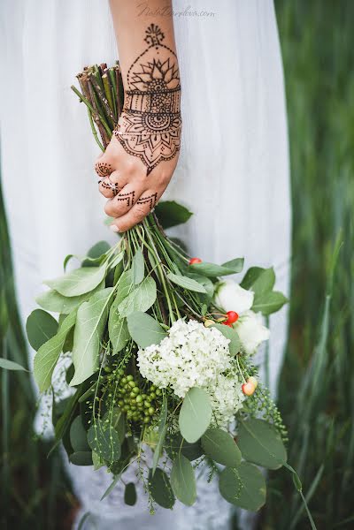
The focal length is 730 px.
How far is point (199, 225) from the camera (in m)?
0.844
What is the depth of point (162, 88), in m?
0.726
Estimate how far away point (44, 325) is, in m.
0.769
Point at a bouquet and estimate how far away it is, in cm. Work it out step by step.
Location: (157, 354)
Endpoints: (80, 75), (193, 503)
Apparent span = √((193 − 80)² + (503 − 75)²) = 443 px
Real span ≈ 44.8 cm
Distance = focal length × real span / apparent span = 730 × 44.8 / 443 = 73.8 cm
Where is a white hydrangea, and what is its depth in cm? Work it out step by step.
Location: (186, 358)
Endpoints: (140, 371), (227, 345)
Apparent span = √((227 − 140)² + (371 − 345)²) = 91 px
Real span ≈ 8.4 cm
Distance = focal length × real span / apparent span = 730 × 8.4 / 91 = 67.4 cm
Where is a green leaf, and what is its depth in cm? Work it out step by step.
Location: (89, 335)
Endpoints: (76, 384), (100, 291)
Apparent span = √((100 − 76)² + (384 − 291)²) = 96 px
Real span ≈ 9.6 cm
Distance = focal length × real span / apparent span = 730 × 9.6 / 96 = 73.0 cm
